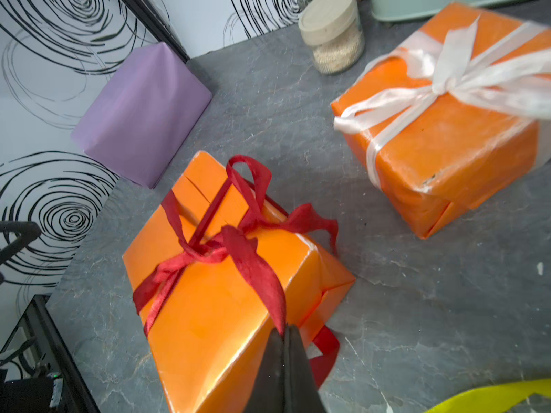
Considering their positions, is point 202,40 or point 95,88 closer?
point 95,88

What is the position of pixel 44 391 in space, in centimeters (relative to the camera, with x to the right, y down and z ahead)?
(-35.4, 26.5, 36.6)

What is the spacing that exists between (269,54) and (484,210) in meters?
0.461

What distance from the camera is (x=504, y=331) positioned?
0.528 feet

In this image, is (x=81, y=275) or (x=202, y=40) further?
(x=202, y=40)

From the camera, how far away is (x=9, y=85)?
0.505 meters

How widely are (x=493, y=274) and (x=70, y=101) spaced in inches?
33.07

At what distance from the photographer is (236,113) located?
457 mm

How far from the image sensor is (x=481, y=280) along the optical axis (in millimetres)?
178

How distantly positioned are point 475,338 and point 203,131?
50.6cm

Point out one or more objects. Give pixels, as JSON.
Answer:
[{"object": "red ribbon", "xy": [255, 272]}]

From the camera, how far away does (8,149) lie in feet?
1.697

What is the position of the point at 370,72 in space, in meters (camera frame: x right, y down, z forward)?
(0.091, -0.119, 0.217)

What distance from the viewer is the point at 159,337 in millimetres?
177

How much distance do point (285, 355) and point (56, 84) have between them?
77.5cm

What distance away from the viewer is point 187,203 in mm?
228

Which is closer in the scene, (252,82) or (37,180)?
(252,82)

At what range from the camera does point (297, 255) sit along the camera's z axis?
0.146 meters
